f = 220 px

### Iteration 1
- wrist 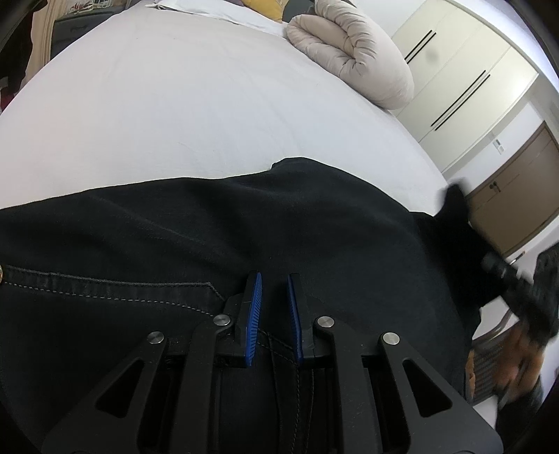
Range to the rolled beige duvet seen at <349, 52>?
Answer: 33.5 in
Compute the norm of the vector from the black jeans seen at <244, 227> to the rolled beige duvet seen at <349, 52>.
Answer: 50.2 in
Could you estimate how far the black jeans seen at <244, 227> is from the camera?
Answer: 5.2 in

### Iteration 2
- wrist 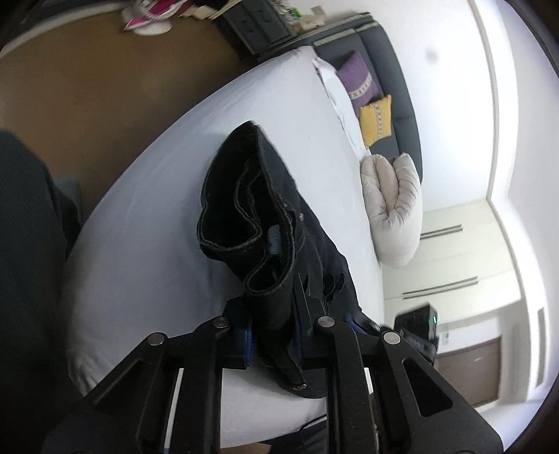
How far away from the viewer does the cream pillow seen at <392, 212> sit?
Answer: 55.1 in
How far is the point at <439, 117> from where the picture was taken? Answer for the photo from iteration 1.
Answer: 62.4 in
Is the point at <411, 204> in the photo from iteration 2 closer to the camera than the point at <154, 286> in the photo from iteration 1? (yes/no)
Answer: No
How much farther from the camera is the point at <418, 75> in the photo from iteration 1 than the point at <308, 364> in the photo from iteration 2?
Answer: 57.6 in
